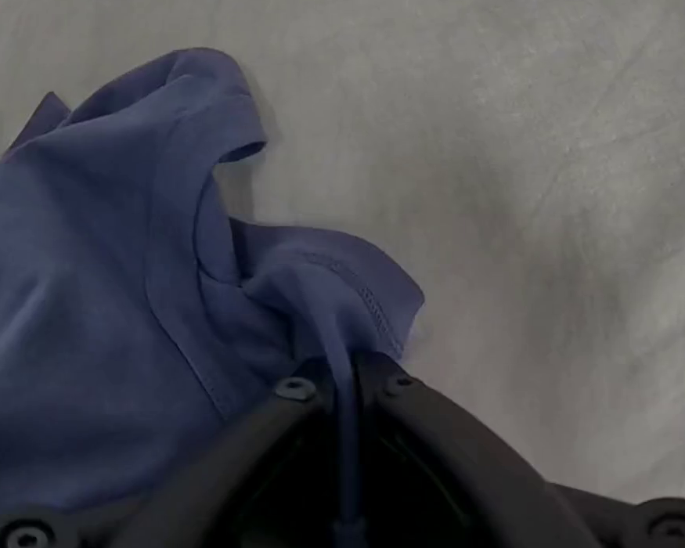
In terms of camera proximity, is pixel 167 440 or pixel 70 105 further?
pixel 70 105

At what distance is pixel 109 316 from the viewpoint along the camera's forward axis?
140mm

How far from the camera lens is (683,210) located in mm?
124

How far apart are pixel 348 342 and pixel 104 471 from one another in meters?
0.097

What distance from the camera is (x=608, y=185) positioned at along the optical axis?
13.1 centimetres

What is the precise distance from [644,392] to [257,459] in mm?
111

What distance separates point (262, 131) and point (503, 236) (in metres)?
0.092

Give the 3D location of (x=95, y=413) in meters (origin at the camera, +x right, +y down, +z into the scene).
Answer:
(-0.081, 0.050, 0.132)

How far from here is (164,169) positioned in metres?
0.147

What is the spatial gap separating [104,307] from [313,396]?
0.090m

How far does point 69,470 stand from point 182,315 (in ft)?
0.236

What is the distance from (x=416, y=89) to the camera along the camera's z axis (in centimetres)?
15.2

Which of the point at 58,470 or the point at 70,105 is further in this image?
the point at 70,105

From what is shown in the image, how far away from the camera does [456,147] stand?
0.144m

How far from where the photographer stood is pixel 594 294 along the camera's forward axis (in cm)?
12.4

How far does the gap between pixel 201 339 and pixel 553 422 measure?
10.8cm

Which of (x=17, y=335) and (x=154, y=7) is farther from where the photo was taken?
(x=154, y=7)

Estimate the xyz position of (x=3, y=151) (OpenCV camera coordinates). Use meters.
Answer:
(-0.173, -0.051, 0.178)

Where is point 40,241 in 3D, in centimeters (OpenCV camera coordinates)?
(-11.3, -0.6, 14.4)

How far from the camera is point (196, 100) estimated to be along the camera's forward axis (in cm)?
15.0

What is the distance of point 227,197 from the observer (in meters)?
0.151
